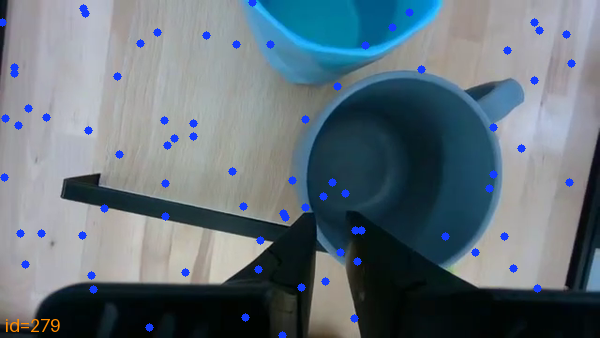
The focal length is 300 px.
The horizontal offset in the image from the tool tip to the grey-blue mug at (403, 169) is 0.05 metres to the right.
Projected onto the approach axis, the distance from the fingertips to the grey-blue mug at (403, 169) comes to 0.08 metres.
